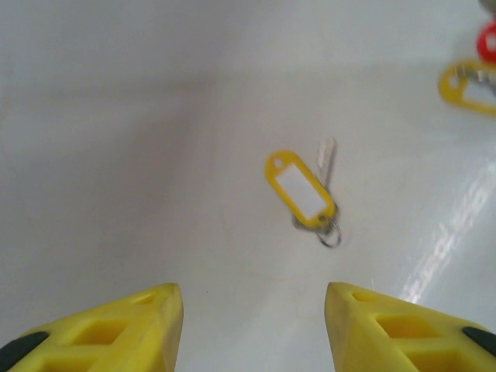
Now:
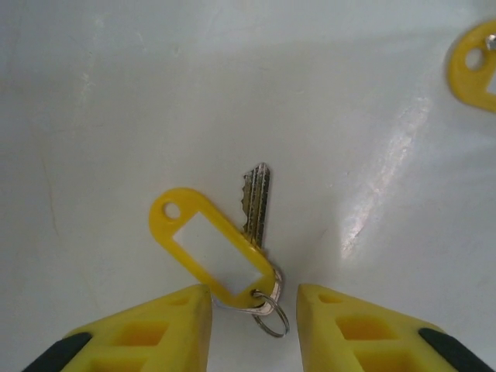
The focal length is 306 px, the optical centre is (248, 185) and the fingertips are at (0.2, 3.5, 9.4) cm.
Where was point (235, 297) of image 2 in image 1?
[308, 219]
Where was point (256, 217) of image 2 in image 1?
[325, 169]
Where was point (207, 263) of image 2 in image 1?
[293, 196]
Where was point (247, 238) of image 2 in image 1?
[319, 181]
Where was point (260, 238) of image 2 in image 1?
[327, 182]
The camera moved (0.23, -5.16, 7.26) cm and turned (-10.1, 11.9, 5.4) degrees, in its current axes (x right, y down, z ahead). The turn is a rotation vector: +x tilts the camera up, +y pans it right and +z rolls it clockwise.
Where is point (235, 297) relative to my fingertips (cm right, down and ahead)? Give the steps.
In image 1: (308, 219)
Lens distortion: small
With the camera's turn undone = (308, 219) rotated by (10.1, -11.9, -5.4) degrees = (244, 162)
Parallax in y = 162 - 297 = -135 px
Pixels from centre = 162 - 185 = -23 px
Depth = (focal length * move down - pixels from centre * move ahead) / parallax = (306 * (-5.16) - (-23) * 7.26) / (-135) = (-1578.96 - (-166.98)) / (-135) = -1411.98 / (-135) = 10.5 cm
Right of the camera = (x - centre x) * depth / focal length = (235 - 248) * 10.5 / 306 = -0.4 cm
Down from the camera = (y - centre y) * depth / focal length = (297 - 185) * 10.5 / 306 = 3.8 cm
From the fingertips = (right, down, depth) - fingertips = (-0.4, 3.8, 10.5) - (0.2, 3.5, 9.4) = (-0.6, 0.3, 1.1) cm
Between the fingers? maybe
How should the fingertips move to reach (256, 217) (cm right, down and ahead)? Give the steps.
In image 1: (325, 169)
Lens distortion: small
With the camera's turn undone = (325, 169) rotated by (10.1, -11.9, -5.4) degrees = (257, 111)
Parallax in y = 111 - 217 = -106 px
Pixels from centre = 111 - 185 = -74 px
Depth = (focal length * move down - pixels from centre * move ahead) / parallax = (306 * (-5.16) - (-74) * 7.26) / (-106) = (-1578.96 - (-537.24)) / (-106) = -1041.72 / (-106) = 9.8 cm
Right of the camera = (x - centre x) * depth / focal length = (256 - 248) * 9.8 / 306 = 0.3 cm
Down from the camera = (y - centre y) * depth / focal length = (217 - 185) * 9.8 / 306 = 1.0 cm
From the fingertips = (right, down, depth) - fingertips = (0.3, 1.0, 9.8) - (0.2, 3.5, 9.4) = (0.1, -2.5, 0.4) cm
Between the fingers? no
